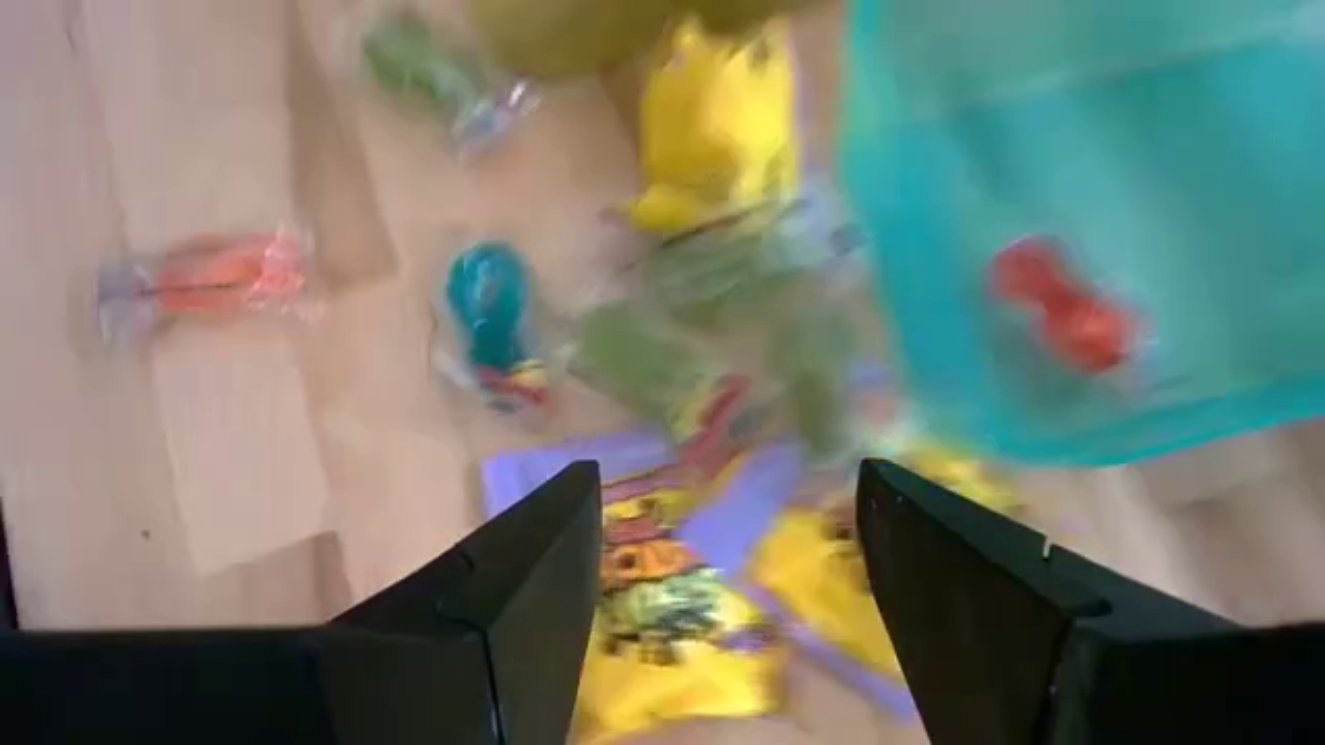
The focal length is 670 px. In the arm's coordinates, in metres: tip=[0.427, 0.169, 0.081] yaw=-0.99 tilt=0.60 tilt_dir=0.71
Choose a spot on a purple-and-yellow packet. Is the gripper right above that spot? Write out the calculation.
Purple-and-yellow packet: at (673, 547)
Spot straight below the gripper: (737, 506)
Offset right in the image ≈ -0.017 m
Offset up in the image ≈ -0.011 m
Image right, in the arm's axes = (cos(yaw), sin(yaw)) = (cos(-0.99), sin(-0.99)) = (0.549, -0.836)
Image up, in the arm's axes = (-sin(yaw), cos(yaw)) = (0.836, 0.549)
Move = offset right * image right + offset up * image up = -0.017 * (0.549, -0.836) + (-0.011) * (0.836, 0.549) = (-0.019, 0.008) m
Target = tip + move = (0.427, 0.169) + (-0.019, 0.008) = (0.408, 0.177) m
Length of the move = sqrt((-0.019)^2 + 0.008^2) = 0.021 m
Lined up (within 0.02 m)? 0.021 >= 0.02, so no
